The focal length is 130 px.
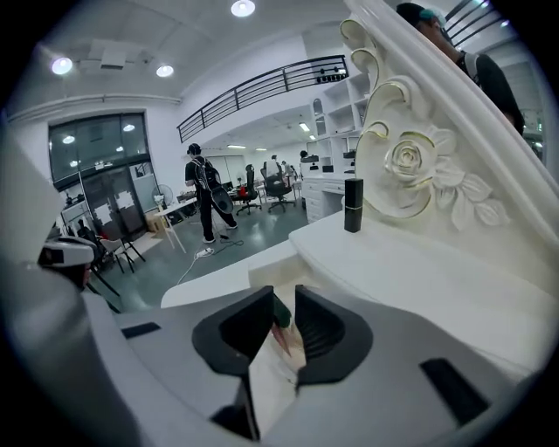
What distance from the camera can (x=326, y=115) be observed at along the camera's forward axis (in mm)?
1409

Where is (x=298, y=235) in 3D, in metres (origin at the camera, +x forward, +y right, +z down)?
(0.201, 0.023, 0.020)

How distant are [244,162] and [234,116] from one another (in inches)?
70.27

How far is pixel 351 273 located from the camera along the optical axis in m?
0.117

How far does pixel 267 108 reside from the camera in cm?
275.7

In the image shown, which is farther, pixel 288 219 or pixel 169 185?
pixel 169 185

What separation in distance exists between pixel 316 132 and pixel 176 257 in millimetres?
3006

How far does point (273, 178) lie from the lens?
2.967 meters

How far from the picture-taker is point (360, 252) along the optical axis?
14.0 cm

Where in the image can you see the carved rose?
(407, 162)

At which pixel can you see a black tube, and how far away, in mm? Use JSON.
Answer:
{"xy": [353, 203], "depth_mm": 161}

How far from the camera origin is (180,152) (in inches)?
156.77

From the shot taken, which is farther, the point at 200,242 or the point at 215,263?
the point at 200,242

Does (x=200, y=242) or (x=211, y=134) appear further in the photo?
(x=211, y=134)

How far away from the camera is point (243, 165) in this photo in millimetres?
4710

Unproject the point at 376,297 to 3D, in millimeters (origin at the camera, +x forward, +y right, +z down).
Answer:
(88, 77, 62)

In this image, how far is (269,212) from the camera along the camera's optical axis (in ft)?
10.167

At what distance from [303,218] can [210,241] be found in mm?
1712

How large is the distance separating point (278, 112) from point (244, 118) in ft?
3.272

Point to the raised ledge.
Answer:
(420,261)
